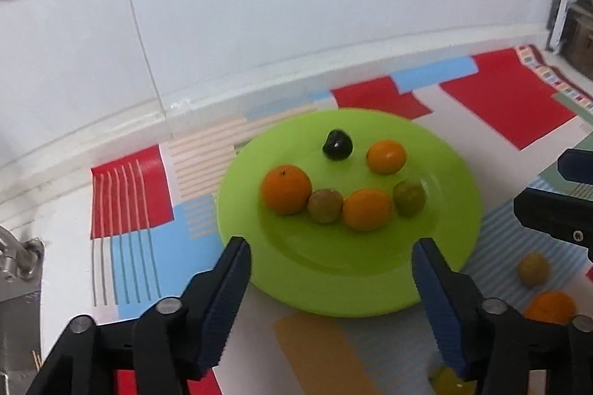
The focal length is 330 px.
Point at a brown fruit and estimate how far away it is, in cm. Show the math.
Position in the image: (325, 206)
Opposite edges: (321, 223), (328, 188)
Size in pixels = sqrt((328 - 321)^2 + (223 - 188)^2) = 36 px
Real size: about 2.8 cm
Depth = focal length * real size / size in pixels = 330 * 2.8 / 36 = 25.7 cm
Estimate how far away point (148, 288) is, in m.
0.211
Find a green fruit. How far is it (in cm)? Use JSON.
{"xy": [446, 383], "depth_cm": 14.6}
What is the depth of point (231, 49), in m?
0.312
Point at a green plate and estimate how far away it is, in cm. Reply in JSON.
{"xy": [281, 255], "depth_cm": 22.6}
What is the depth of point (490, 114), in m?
0.373
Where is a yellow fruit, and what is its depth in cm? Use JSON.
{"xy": [534, 269], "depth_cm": 19.9}
